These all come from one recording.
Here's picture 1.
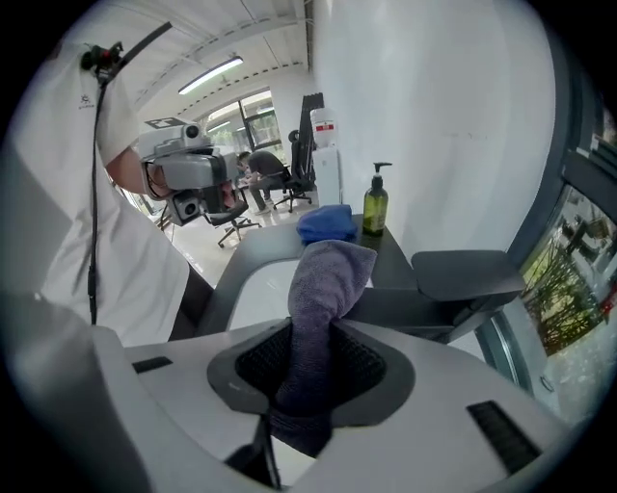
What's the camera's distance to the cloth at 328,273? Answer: 10.8 cm
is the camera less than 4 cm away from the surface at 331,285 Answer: no
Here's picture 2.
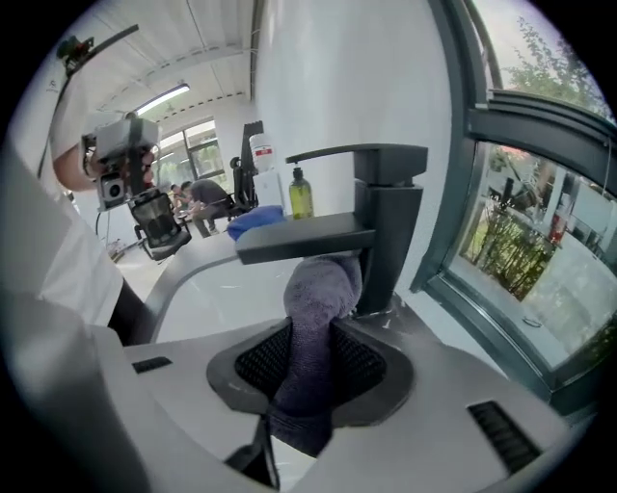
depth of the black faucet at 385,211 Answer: 9.3 cm
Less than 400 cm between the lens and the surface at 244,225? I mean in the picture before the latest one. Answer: yes
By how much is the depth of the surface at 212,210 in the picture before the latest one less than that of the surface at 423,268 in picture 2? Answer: 27.0 cm
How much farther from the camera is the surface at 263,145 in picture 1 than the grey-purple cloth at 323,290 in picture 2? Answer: 329.0 cm
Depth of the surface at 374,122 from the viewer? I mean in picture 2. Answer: 23.1 cm
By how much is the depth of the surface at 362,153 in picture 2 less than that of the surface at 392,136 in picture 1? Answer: 30.9 cm
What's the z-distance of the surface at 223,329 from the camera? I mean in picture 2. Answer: 18.5 cm
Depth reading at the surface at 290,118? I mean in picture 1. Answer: 255.8 cm
